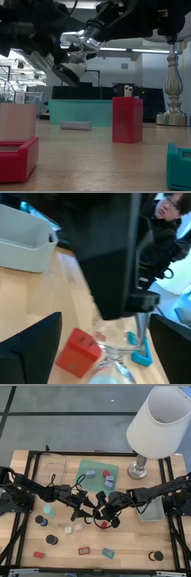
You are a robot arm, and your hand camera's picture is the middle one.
### Is the red block at pixel column 76, row 351 less than 7.7 inches from the gripper's fingertips? Write 1 for yes and 0 for no.
1

